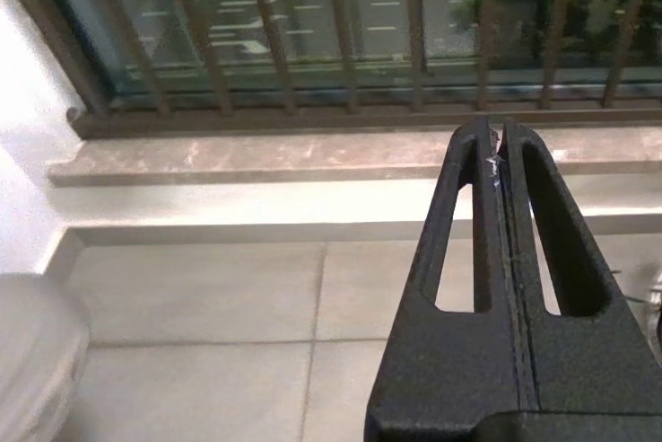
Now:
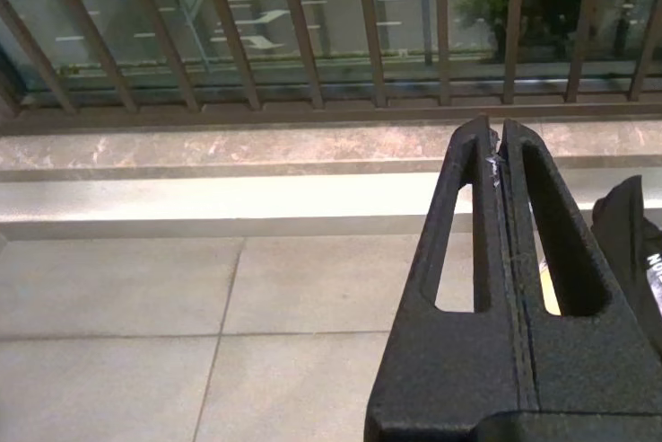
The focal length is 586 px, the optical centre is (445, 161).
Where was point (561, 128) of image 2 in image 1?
[657, 132]
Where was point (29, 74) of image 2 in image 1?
[118, 76]
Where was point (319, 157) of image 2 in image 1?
[419, 161]
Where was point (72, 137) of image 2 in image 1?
[163, 140]
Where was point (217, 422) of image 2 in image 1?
[321, 429]
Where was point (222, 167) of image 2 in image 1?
[319, 171]
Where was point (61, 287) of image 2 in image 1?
[144, 293]
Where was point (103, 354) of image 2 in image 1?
[195, 361]
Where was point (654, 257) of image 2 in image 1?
out of view
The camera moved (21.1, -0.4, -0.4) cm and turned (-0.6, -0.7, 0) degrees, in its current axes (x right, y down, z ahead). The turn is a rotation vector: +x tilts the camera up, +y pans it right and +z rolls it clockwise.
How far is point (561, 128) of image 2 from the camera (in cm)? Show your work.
Same point in image 1: (657, 132)
Lens distortion: small
Corrected for the turn = (657, 132) rotated by (0.6, 0.7, 0) degrees = (665, 126)
Parallax in x = 665 - 561 = 104 px
Pixels from centre = 665 - 445 = 220 px
Depth = (focal length * move right - pixels from centre * move ahead) / parallax = (586 * 21.1 - 220 * (-0.4)) / 104 = (12364.6 - (-88)) / 104 = 12452.6 / 104 = 119.7 cm
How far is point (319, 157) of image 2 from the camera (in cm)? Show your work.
Same point in image 1: (419, 161)
Lens distortion: small
Corrected for the turn = (419, 161) rotated by (0.6, 0.7, 0) degrees = (426, 155)
Parallax in x = 426 - 319 = 107 px
Pixels from centre = 426 - 445 = -19 px
Depth = (focal length * move right - pixels from centre * move ahead) / parallax = (586 * 21.1 - (-19) * (-0.4)) / 107 = (12364.6 - 7.6) / 107 = 12357 / 107 = 115.5 cm
